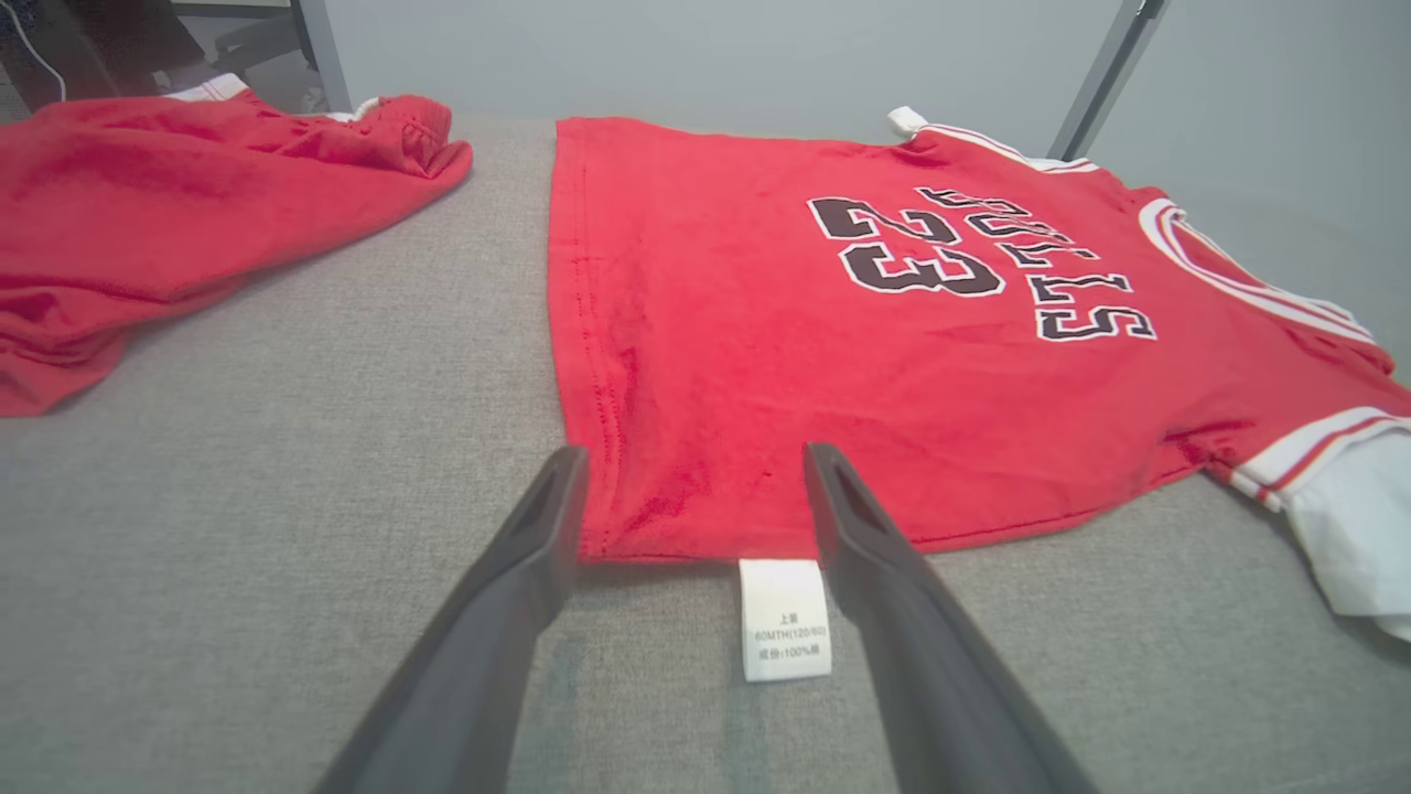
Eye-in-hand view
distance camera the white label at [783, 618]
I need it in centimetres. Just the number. 15.3
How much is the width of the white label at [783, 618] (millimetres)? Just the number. 25
